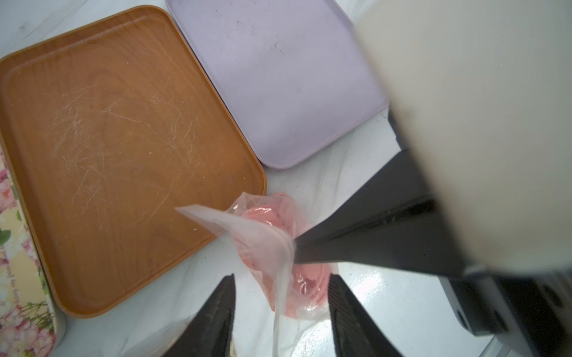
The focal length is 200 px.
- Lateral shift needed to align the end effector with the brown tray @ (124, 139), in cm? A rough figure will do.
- Roughly 19 cm left for the brown tray @ (124, 139).
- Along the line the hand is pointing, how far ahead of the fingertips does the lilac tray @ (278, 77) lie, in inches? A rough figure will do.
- About 9 in.
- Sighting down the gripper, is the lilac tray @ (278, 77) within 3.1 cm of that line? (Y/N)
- N
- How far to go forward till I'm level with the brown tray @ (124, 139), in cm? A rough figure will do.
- 16 cm from the fingertips.
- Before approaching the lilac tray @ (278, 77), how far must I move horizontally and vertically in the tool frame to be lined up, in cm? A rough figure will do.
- The sideways and vertical offset from the gripper's axis to the lilac tray @ (278, 77) is 1 cm left and 7 cm up.
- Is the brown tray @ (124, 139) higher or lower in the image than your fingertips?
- In the image, the brown tray @ (124, 139) appears higher than the fingertips.
